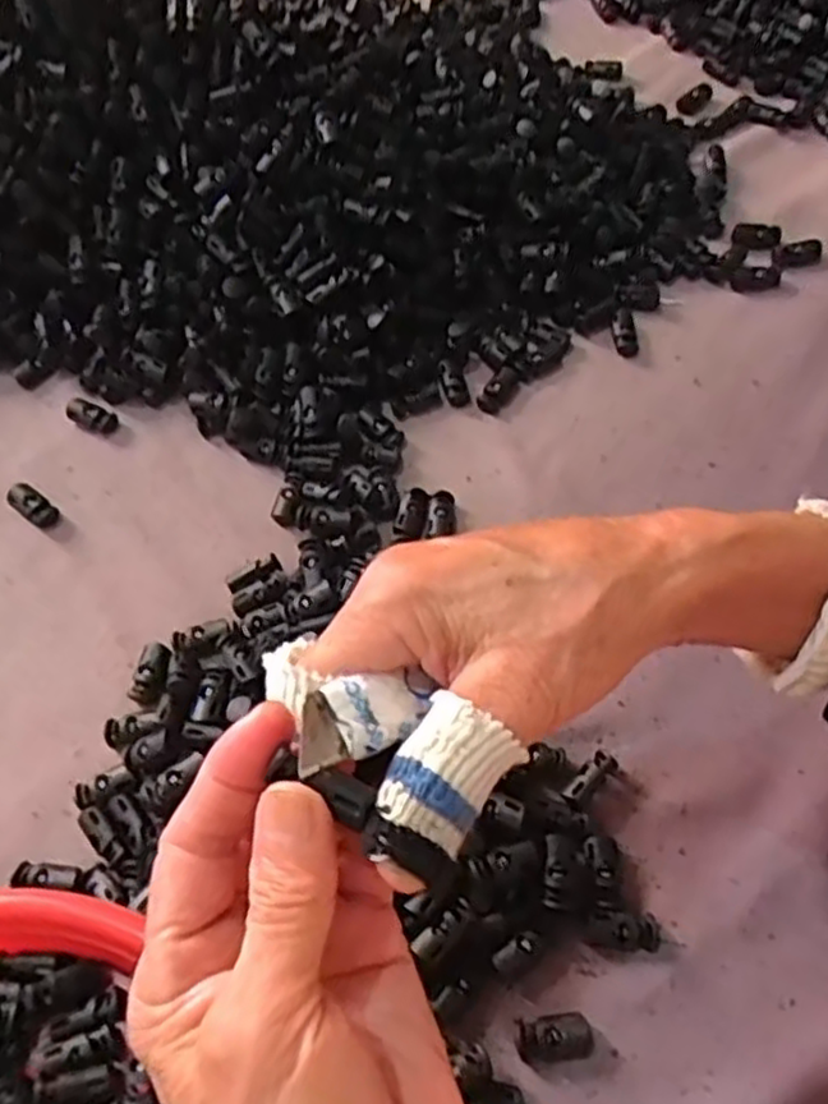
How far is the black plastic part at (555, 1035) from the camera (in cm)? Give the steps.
Edge pixels: (515, 1043), (593, 1032)
True span ≈ 3.0 cm
Span in the image = √((593 - 515)² + (1043 - 1032)²) = 79 px
Focal length ≈ 850 px
Depth = focal length · true span / span in the image = 850 · 3.0 / 79 = 32.3 cm
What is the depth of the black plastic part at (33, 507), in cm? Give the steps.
Edge pixels: (10, 487), (56, 526)
True span ≈ 3.1 cm
Span in the image = √((56 - 10)² + (526 - 487)²) = 60 px
Depth = focal length · true span / span in the image = 850 · 3.1 / 60 = 43.9 cm
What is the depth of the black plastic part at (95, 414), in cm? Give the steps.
Edge pixels: (67, 403), (117, 430)
True span ≈ 3.1 cm
Span in the image = √((117 - 67)² + (430 - 403)²) = 57 px
Depth = focal length · true span / span in the image = 850 · 3.1 / 57 = 46.2 cm
